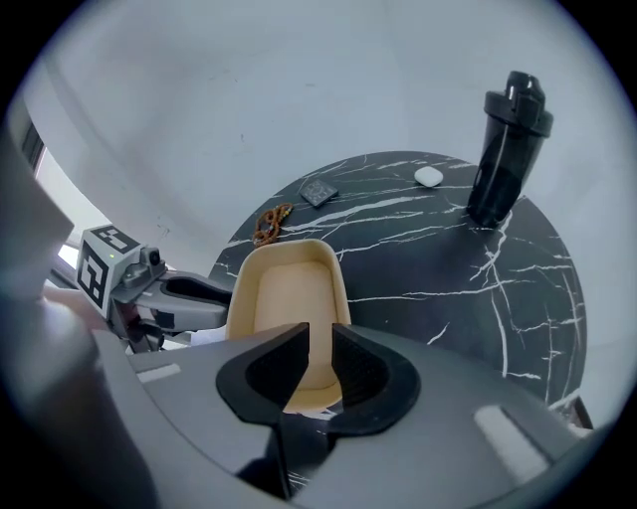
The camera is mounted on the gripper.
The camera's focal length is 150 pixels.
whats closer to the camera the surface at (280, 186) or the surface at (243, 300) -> the surface at (243, 300)
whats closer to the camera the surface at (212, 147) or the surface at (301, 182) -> the surface at (212, 147)
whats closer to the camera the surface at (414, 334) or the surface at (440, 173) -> the surface at (414, 334)
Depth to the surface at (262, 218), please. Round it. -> 0.37 meters
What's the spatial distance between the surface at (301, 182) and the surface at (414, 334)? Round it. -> 0.44 meters
